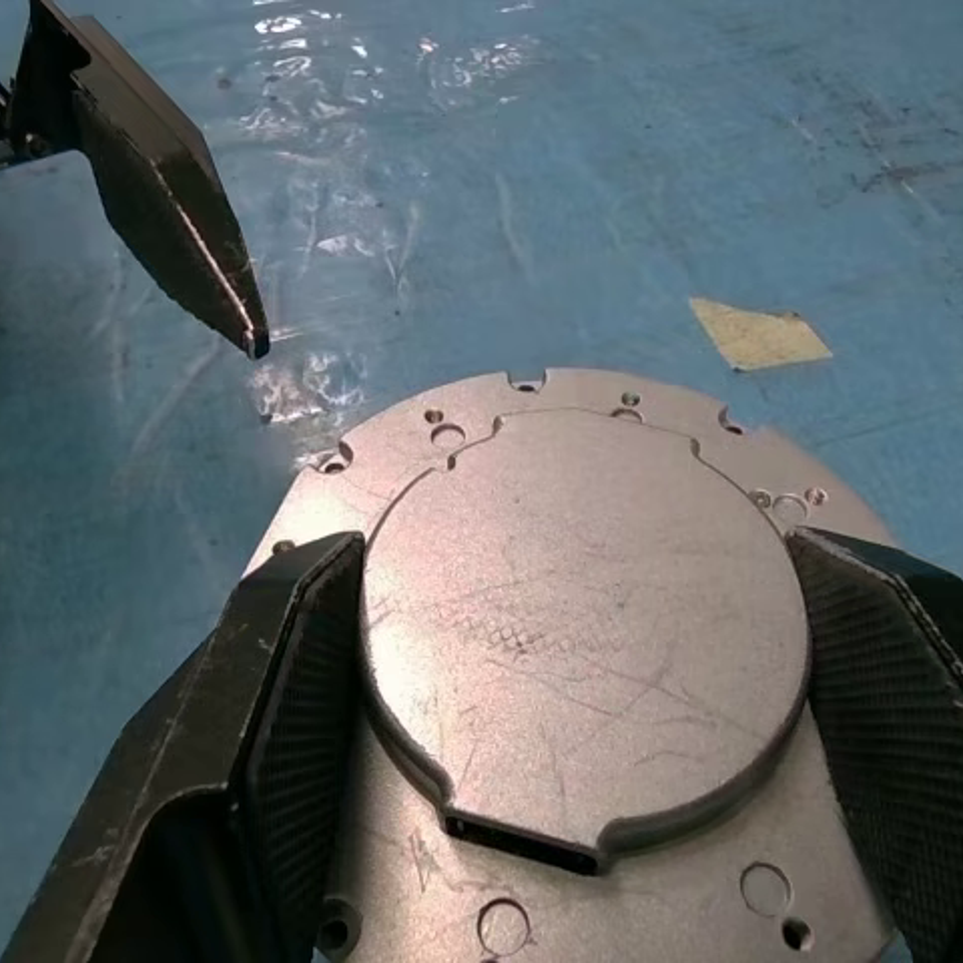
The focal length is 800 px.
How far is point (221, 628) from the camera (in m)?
0.076
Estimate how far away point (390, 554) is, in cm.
9.9
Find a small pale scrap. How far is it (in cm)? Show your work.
Position in the image: (757, 340)
Edges: (708, 332), (828, 352)
Span in the image = sqrt((828 - 708)^2 + (352 - 332)^2) = 122 px
Real span ≈ 2.8 cm
Depth = focal length * real span / span in the image = 800 * 2.8 / 122 = 18.4 cm
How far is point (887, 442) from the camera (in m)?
0.168
